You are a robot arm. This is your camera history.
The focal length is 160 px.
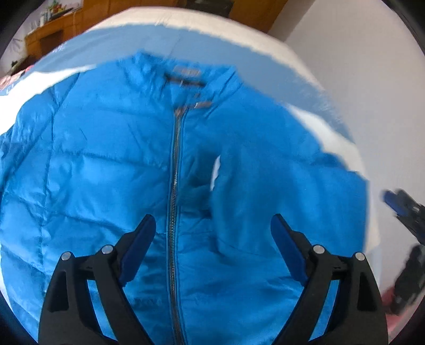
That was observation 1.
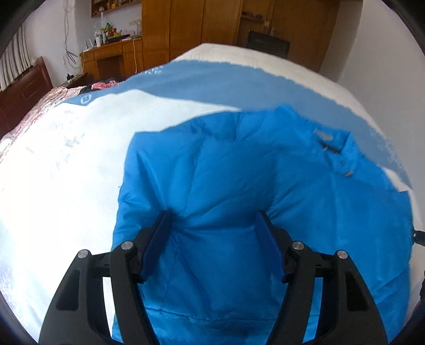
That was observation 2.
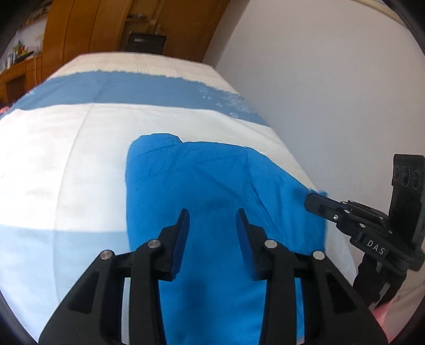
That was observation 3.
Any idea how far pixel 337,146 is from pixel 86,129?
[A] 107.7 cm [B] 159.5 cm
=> A
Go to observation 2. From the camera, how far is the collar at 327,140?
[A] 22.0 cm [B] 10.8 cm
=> A
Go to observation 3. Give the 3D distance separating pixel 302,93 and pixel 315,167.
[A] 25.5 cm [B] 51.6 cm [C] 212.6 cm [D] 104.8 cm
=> B
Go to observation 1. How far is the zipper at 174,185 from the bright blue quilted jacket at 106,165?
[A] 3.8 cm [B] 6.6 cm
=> B
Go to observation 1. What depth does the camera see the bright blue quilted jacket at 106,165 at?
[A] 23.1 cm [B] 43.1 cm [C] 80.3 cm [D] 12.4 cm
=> D
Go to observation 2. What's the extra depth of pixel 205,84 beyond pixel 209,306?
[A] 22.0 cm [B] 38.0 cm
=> A
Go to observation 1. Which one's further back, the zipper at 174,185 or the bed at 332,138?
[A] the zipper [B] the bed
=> B
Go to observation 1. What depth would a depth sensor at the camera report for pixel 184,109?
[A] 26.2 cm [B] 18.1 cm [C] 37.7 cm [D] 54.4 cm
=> B
